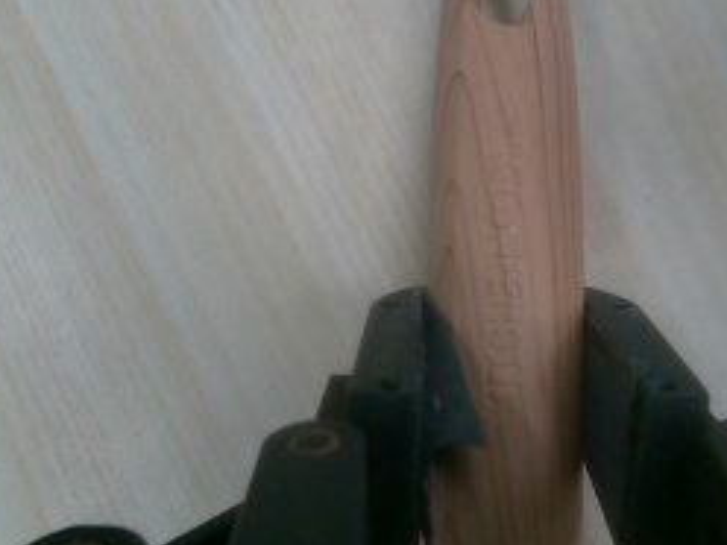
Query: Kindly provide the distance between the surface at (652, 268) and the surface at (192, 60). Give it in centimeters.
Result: 9.5 centimeters
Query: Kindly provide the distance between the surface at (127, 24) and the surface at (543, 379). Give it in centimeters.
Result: 10.1 centimeters
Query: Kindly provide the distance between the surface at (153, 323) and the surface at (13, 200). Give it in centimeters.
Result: 3.4 centimeters
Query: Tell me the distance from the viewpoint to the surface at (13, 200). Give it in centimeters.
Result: 12.6 centimeters
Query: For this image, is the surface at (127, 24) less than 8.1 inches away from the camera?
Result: Yes
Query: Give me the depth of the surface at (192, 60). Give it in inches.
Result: 4.9 inches
